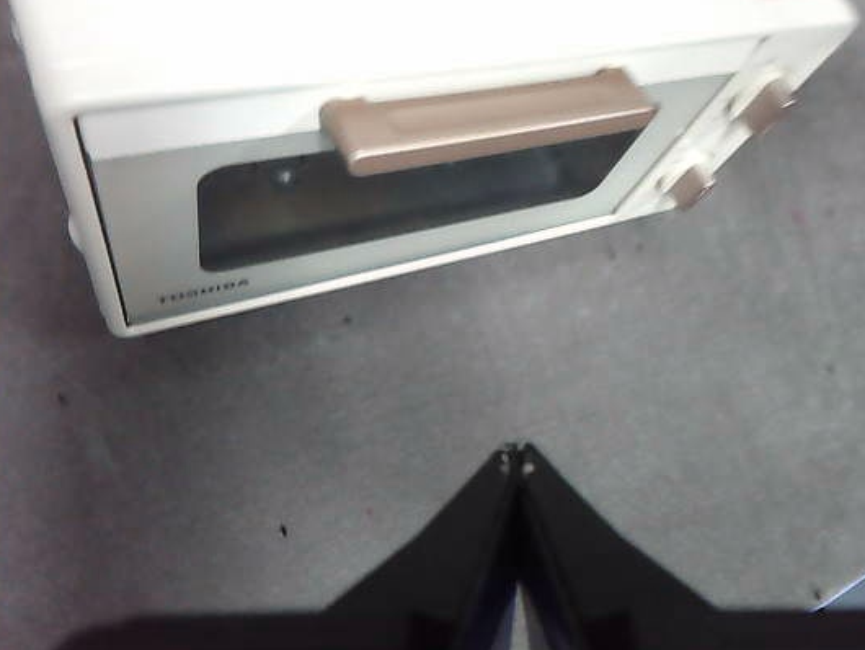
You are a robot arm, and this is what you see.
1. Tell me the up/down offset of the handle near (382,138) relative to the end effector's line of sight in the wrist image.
up 4.0cm
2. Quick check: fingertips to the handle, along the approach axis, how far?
15.7cm
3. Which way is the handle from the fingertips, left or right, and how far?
left 4.7cm
